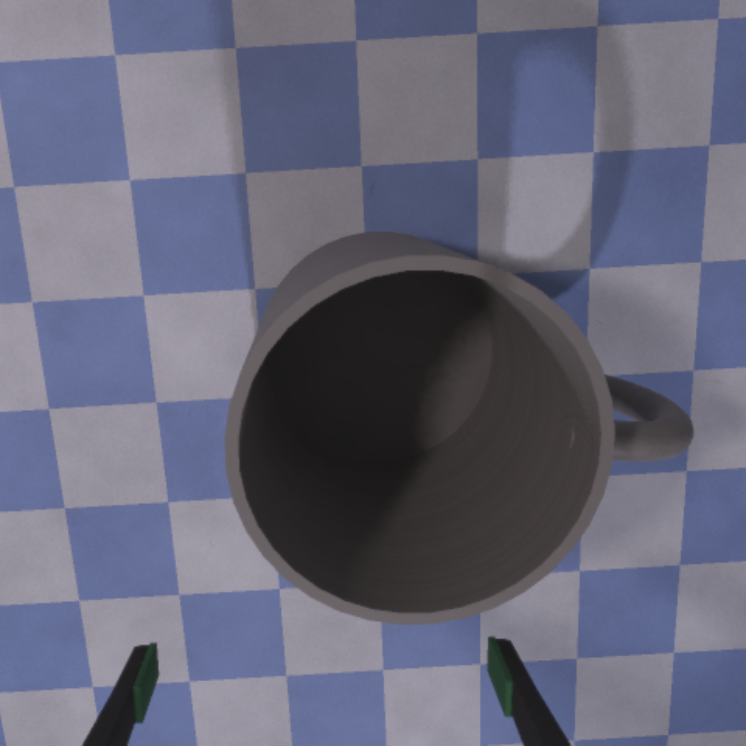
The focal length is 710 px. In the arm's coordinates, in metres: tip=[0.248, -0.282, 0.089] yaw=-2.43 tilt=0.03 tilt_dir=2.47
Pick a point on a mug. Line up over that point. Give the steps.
Mug: pixel (425, 431)
Where the gripper would land: (318, 455)
Error right in the picture ≈ 0.038 m
Error up in the picture ≈ 0.009 m
Picture right, in the arm's axes = (cos(yaw), sin(yaw)) = (cos(-2.43), sin(-2.43)) = (-0.757, -0.653)
Picture up, in the arm's axes = (-sin(yaw), cos(yaw)) = (0.653, -0.757)
Move = error right × picture right + error up × picture up = 0.038 × (-0.757, -0.653) + 0.009 × (0.653, -0.757) = (-0.023, -0.032) m
New position = tip + move = (0.248, -0.282) + (-0.023, -0.032) = (0.225, -0.314) m
Length of the move = √((-0.023)² + (-0.032)²) = 0.039 m
Lined up before the move (within 0.02 m)? 0.039 ≥ 0.02, so no
